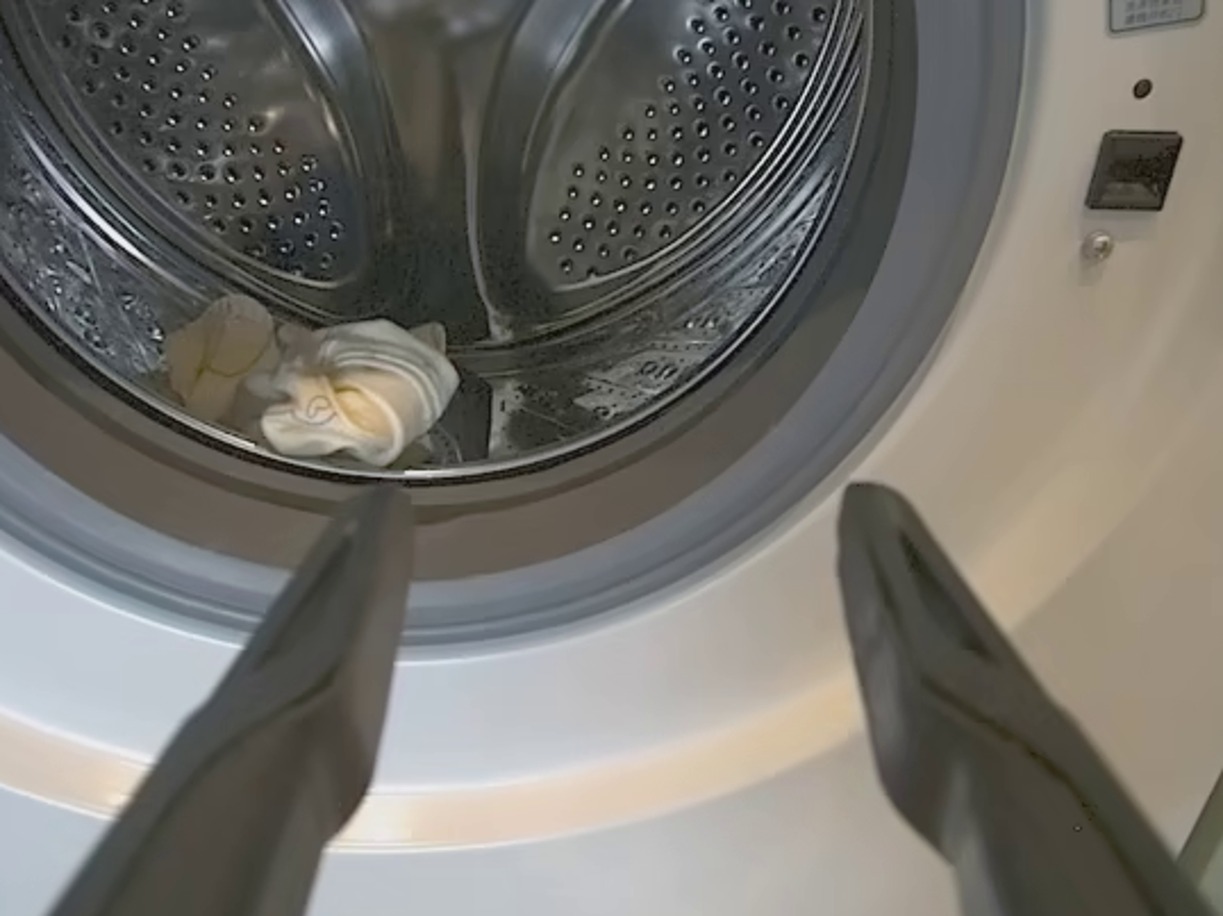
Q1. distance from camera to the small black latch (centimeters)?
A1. 29.6

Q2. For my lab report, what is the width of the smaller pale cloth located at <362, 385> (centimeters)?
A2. 6.9

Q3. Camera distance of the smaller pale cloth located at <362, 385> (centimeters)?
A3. 40.8

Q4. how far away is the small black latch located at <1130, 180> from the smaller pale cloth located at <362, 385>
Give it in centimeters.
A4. 26.3

